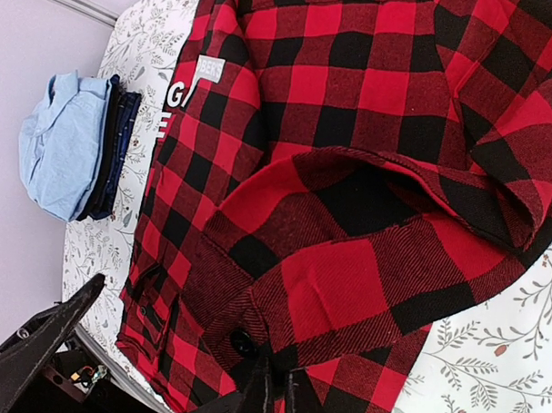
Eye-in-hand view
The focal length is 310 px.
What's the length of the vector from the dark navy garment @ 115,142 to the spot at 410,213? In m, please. Looks like 0.458m.
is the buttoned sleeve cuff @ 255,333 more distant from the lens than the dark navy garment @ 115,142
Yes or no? No.
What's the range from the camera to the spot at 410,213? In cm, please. Close to 11.7cm.
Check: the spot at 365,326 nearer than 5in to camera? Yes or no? Yes.
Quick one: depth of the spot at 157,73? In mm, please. 434mm or so.
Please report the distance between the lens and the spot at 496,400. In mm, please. Around 165mm.
